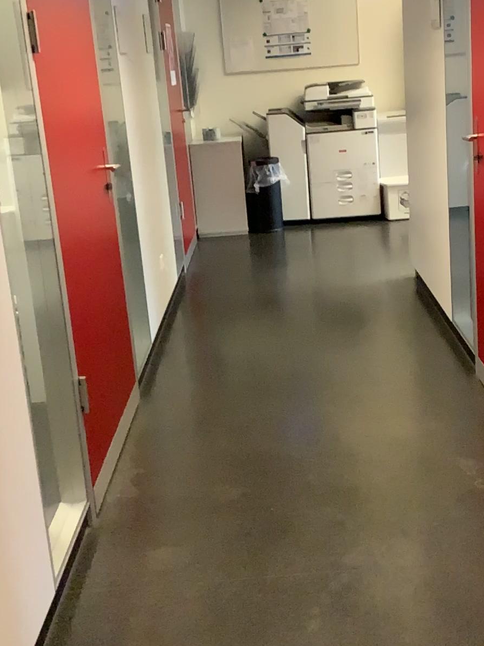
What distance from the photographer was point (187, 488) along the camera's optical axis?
121 inches

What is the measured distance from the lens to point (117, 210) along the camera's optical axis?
365 centimetres

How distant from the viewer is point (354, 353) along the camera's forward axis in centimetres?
416

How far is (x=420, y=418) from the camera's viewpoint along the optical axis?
3419 mm

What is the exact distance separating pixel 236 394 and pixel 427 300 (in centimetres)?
151

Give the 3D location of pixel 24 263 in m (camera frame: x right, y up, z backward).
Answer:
(-0.61, 0.17, -2.45)

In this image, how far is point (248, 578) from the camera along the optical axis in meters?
2.52

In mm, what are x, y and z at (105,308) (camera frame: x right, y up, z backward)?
(-519, 57, -3333)

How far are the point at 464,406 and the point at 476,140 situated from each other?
106cm

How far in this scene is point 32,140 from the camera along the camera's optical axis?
2.53 metres

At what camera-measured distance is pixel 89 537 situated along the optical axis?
281 centimetres

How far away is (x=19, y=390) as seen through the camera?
2.26 metres

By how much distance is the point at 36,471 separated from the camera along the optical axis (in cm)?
244

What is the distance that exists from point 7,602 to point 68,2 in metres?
1.99

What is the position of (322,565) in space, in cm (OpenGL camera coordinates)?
(23, -69, -254)
